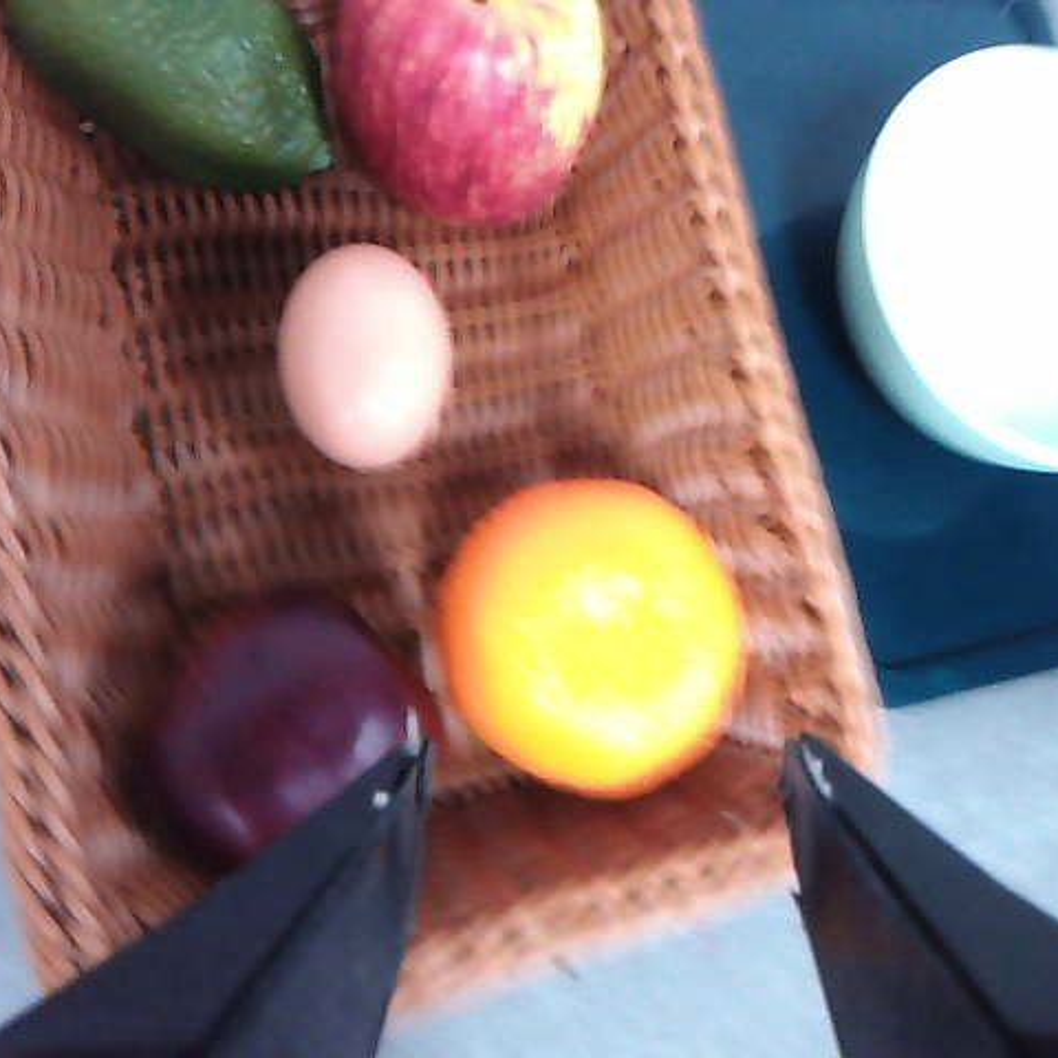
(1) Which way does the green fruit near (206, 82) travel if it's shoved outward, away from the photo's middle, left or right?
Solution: left
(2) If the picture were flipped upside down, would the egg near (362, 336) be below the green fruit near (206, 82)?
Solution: no
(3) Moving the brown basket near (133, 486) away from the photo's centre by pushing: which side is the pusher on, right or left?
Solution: right
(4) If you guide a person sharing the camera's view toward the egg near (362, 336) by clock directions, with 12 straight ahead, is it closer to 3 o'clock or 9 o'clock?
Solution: 9 o'clock
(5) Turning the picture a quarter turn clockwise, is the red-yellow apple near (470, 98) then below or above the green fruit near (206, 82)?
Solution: below
